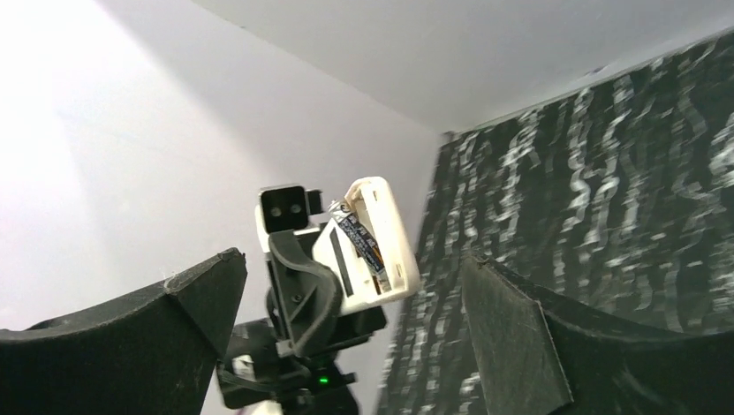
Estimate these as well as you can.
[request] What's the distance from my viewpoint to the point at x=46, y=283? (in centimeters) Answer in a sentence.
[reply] The point at x=46, y=283 is at a depth of 59.8 centimeters.
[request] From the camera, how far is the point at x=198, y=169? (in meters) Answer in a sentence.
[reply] In camera coordinates, the point at x=198, y=169 has a depth of 0.710 meters.
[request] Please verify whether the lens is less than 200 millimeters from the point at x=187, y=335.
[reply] yes
